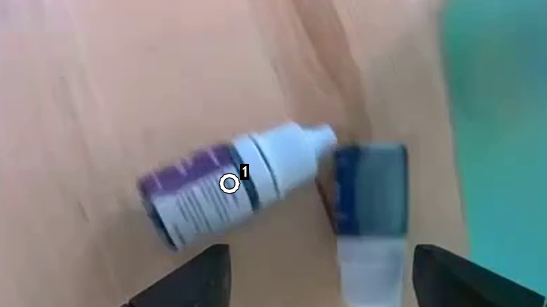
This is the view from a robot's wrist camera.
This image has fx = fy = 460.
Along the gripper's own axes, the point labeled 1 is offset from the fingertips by 2.4cm to the left, 2.2cm up and 0.0cm forward.
